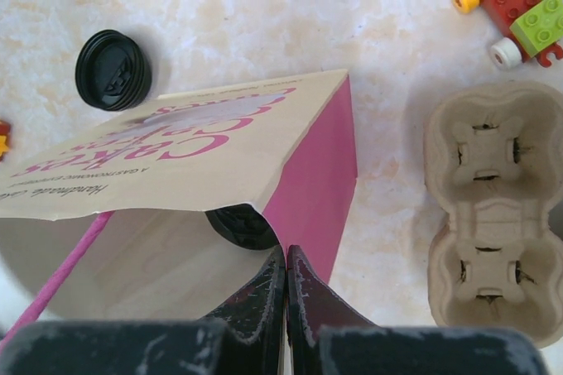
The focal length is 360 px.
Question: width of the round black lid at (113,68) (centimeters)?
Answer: 9.5

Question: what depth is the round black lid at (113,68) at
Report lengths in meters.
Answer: 0.433

